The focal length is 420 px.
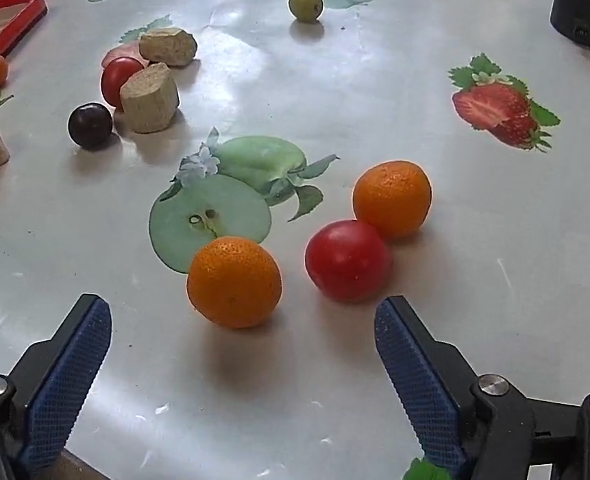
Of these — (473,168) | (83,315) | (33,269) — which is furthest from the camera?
(473,168)

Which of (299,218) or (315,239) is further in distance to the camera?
(299,218)

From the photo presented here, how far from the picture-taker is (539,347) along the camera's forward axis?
0.501 feet

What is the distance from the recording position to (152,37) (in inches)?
10.26

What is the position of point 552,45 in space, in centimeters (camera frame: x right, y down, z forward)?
(22.2, -15.0, 27.7)

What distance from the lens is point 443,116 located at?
231mm

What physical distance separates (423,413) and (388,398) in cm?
6.2

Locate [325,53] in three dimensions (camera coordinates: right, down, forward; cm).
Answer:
(2.3, -12.8, 27.3)

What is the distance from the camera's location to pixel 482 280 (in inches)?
6.79

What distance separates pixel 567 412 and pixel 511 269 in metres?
0.110

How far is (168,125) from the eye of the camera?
23.9 centimetres

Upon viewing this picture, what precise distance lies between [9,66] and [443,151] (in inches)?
14.96

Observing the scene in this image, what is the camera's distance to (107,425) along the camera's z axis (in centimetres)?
14.3

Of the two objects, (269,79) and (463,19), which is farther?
(463,19)

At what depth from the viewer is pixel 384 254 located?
159mm

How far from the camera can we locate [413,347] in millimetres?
97

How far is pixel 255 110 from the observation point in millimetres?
241

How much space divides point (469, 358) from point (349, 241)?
0.069 m

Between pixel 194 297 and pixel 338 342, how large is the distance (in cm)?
5.8

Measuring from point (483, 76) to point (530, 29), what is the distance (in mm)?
109

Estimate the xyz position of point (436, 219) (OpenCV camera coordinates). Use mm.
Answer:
(67, -9, 192)

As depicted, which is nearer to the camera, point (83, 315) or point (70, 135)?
point (83, 315)

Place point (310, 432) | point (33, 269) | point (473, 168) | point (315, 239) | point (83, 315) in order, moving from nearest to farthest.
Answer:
point (83, 315)
point (310, 432)
point (315, 239)
point (33, 269)
point (473, 168)
